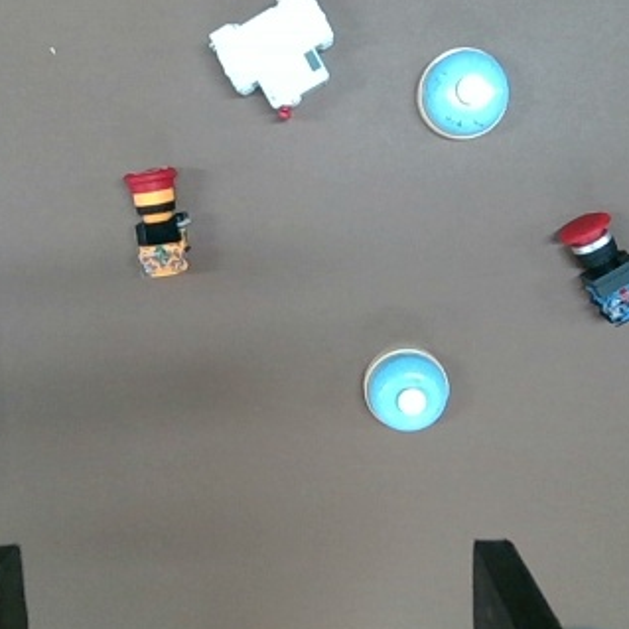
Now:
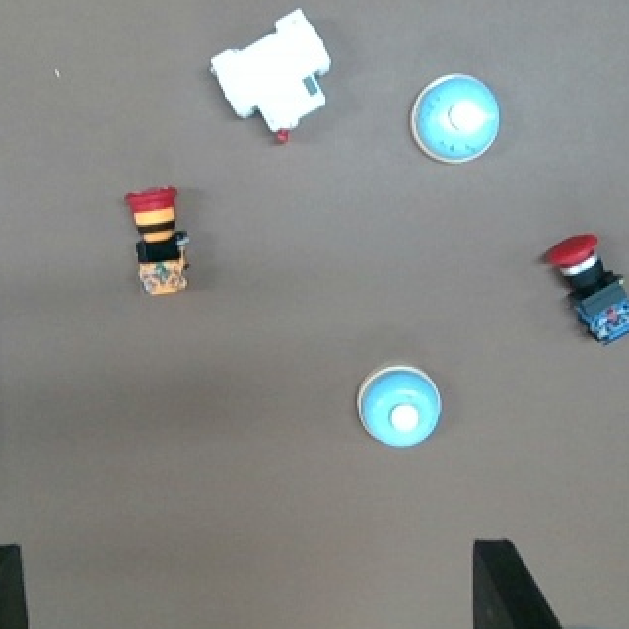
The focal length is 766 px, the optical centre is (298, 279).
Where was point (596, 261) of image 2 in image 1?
[609, 240]
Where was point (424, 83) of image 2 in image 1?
[431, 57]
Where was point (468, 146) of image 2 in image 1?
[476, 122]
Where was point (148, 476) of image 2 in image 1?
[152, 461]
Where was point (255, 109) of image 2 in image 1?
[256, 85]
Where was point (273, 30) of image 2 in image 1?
[274, 3]
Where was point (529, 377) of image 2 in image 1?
[540, 359]
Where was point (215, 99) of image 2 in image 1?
[215, 76]
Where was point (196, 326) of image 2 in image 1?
[198, 309]
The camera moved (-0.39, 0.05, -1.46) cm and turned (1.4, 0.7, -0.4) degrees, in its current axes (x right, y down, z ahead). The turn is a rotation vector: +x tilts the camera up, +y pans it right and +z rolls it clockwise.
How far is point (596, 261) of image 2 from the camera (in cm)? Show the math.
Match in image 1: (609, 240)
Lens distortion: small
Corrected for the turn = (609, 240) rotated by (-1.4, -0.7, 0.4) degrees = (598, 261)
Parallax in x = 598 - 596 = 2 px, too small to triangulate
Depth by eye ≈ 55.9 cm
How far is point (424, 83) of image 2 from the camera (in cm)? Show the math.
Match in image 1: (431, 57)
Lens distortion: small
Corrected for the turn = (431, 57) rotated by (-1.4, -0.7, 0.4) degrees = (422, 78)
Parallax in y = 78 - 83 = -5 px, too small to triangulate
Depth by eye ≈ 56.9 cm
